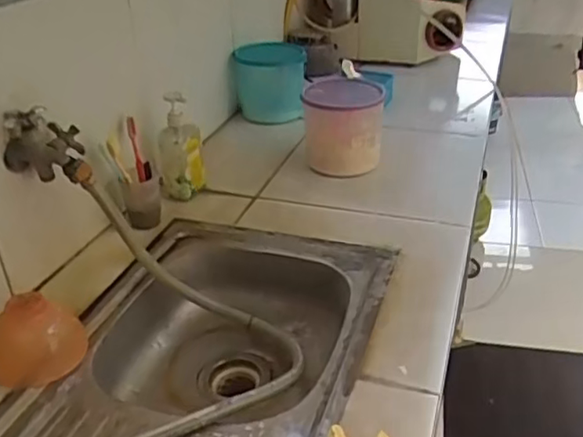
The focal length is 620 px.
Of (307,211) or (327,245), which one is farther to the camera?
(307,211)

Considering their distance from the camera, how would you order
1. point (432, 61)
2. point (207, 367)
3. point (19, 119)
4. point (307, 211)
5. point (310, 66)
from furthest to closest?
point (432, 61)
point (310, 66)
point (307, 211)
point (207, 367)
point (19, 119)

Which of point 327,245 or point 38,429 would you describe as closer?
point 38,429

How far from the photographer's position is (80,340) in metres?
0.833

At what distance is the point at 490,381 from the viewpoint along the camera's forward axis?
5.714ft

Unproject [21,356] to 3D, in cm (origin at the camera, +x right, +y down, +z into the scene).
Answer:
(-33.9, 17.4, 80.3)

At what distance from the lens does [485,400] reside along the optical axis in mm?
1705

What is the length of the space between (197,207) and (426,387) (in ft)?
1.832

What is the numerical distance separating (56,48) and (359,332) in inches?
31.40

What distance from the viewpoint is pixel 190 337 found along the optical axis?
3.323 ft

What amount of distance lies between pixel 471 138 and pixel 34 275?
3.193 ft

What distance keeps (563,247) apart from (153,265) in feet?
6.181

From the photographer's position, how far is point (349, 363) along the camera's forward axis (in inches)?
31.00

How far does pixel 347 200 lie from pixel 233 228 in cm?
27.1

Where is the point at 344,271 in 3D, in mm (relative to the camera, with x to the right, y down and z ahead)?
(85, 85, 991)

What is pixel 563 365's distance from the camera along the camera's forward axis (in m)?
1.829

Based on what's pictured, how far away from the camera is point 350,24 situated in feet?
6.200

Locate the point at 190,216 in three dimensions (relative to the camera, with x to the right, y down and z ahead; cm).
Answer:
(-17.8, -0.3, 111.4)

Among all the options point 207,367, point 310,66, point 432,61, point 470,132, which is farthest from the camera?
point 432,61

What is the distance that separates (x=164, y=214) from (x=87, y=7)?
39.0 centimetres

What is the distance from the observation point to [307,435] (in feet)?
2.292

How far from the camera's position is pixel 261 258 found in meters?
1.047

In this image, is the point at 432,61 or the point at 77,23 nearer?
the point at 77,23
